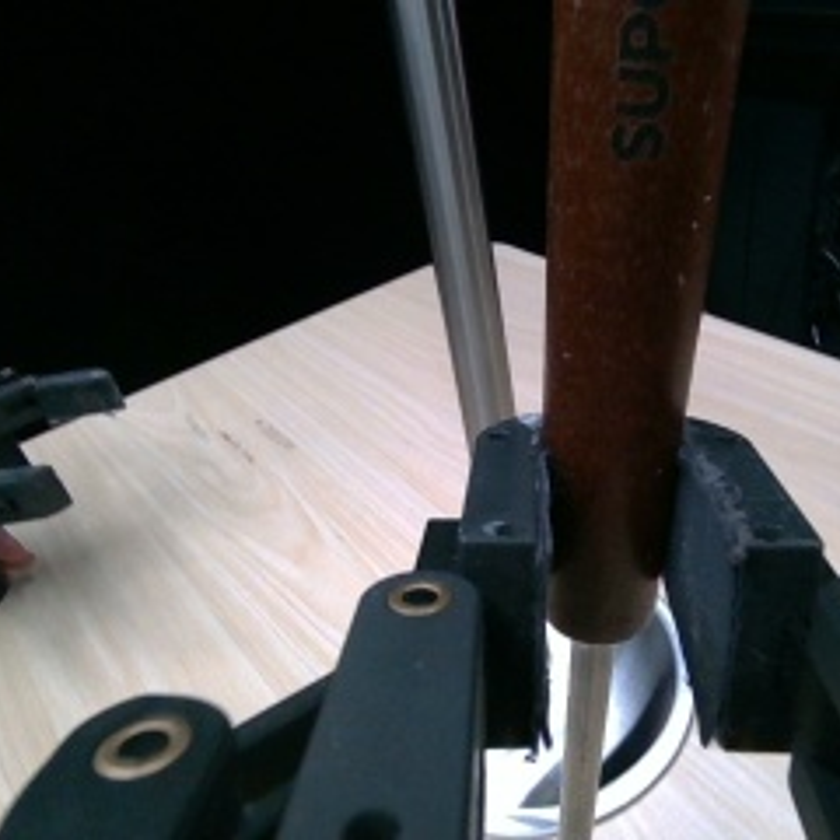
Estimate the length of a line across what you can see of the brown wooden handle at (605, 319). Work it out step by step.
True size ≈ 1.7 cm
Edge pixels: (546, 318), (699, 323)
Size in the image = sqrt((699 - 546)^2 + (323 - 318)^2) = 153 px
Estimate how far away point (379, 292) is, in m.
0.69
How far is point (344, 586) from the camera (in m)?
0.40
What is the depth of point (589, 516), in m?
0.09
